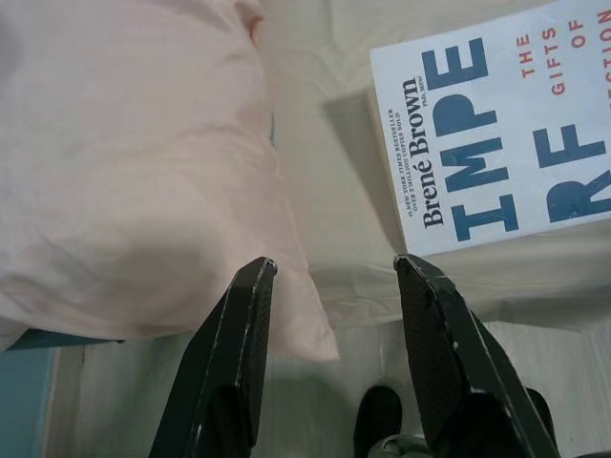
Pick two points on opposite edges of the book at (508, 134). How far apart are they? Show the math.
Actual span ≈ 14.6 cm
Edge pixels: (486, 22), (529, 234)
Span in pixels = √((529 − 486)² + (234 − 22)²) = 216 px
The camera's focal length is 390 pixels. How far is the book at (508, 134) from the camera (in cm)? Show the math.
Depth = focal length × actual span ÷ span in pixels = 390 × 14.6 ÷ 216 = 26.4 cm
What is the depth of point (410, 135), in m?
0.267
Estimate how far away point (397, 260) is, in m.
0.115
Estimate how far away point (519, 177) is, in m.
0.261
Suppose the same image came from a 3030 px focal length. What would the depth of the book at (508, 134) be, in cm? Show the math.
Depth = focal length × actual span ÷ span in pixels = 3030 × 14.6 ÷ 216 = 204.8 cm
